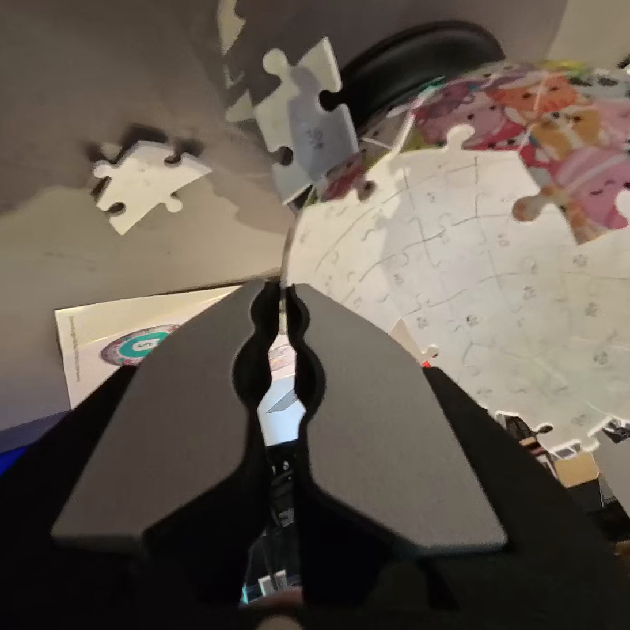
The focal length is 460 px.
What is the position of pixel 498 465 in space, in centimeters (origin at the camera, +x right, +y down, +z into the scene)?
(2.9, 2.4, 7.6)

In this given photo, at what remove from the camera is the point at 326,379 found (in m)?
0.092

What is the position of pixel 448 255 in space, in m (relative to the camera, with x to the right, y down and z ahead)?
(0.031, -0.014, 0.113)

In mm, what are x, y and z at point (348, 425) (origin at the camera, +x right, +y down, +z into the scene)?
(5, 19, 81)

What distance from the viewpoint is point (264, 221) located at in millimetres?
195

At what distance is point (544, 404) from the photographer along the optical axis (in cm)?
15.2

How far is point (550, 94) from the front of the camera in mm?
106

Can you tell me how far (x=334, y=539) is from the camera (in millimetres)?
69

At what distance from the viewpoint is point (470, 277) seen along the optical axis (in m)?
0.114

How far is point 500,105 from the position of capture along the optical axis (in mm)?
106

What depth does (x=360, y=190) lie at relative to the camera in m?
0.114

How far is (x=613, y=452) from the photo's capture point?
5187 mm
